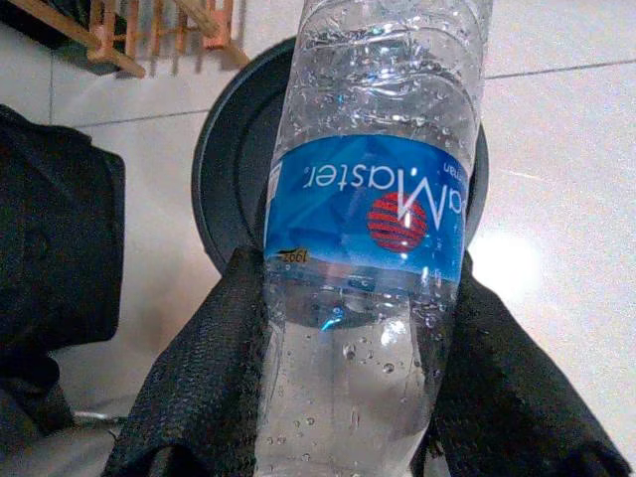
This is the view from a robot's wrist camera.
Q: For this image, determine the depth of point column 248, row 284. (Unit: mm) No need to be exact. Answer in JSON.
A: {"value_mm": 79}
Q: For this image, determine the depth of point column 19, row 261. (Unit: mm) No need to be exact. Answer in JSON.
A: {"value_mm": 515}
Q: For this image, determine the depth of point column 171, row 315. (Unit: mm) No need to be exact. Answer in JSON.
A: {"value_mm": 623}
Q: For this image, determine the depth of point column 505, row 355. (Unit: mm) No need to be exact. Answer in JSON.
A: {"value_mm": 63}
Q: For this image, determine the depth of point column 132, row 262. (Unit: mm) No need to be exact. Answer in JSON.
A: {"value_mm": 653}
Q: For this image, determine the depth of point column 305, row 300. (Unit: mm) No need to be exact. Answer in JSON.
A: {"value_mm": 75}
Q: Depth of point column 61, row 313 from the viewer? (Unit: mm) No need to be exact. Answer in JSON.
A: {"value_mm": 585}
